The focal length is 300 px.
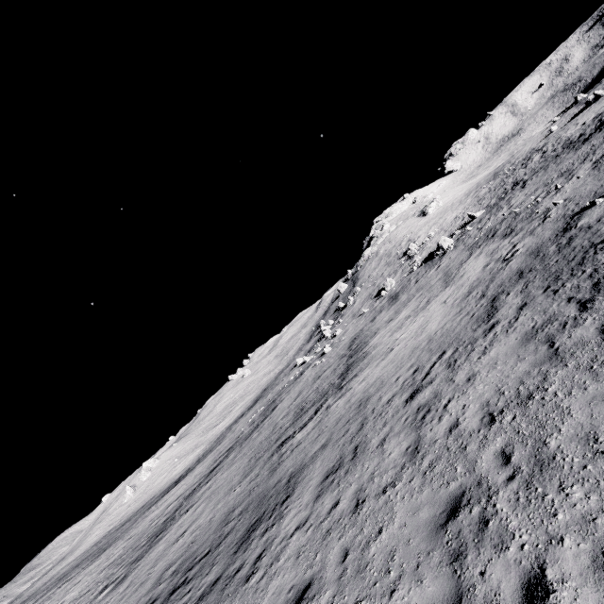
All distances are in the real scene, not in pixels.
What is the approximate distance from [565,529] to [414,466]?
3706mm

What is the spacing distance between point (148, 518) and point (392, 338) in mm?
32712

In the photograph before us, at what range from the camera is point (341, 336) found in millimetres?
42625

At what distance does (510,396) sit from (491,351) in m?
2.80

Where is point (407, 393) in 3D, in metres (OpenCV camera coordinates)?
(4.06, 3.51, 11.64)

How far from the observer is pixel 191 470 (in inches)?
1743

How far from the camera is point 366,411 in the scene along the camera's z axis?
42.9ft

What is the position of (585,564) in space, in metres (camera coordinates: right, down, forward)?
(3.45, 3.19, 3.67)

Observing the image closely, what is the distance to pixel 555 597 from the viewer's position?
362 centimetres

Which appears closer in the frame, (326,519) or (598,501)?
(598,501)

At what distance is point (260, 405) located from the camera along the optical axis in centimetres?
4812

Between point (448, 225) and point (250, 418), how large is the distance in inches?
1704

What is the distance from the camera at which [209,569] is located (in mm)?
11391

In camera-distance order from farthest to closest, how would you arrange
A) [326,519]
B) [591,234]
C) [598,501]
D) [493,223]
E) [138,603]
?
[493,223]
[138,603]
[591,234]
[326,519]
[598,501]

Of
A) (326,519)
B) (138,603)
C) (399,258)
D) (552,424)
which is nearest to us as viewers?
(552,424)

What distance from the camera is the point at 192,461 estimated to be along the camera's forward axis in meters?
57.8

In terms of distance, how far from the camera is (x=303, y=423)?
19.1 metres

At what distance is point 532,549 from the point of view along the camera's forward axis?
4211 mm

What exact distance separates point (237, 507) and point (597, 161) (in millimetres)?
28413

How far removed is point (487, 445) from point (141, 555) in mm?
25872

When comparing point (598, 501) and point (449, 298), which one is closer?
point (598, 501)

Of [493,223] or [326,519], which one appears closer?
[326,519]

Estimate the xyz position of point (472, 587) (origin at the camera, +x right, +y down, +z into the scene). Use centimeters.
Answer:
(247, 413, 437)
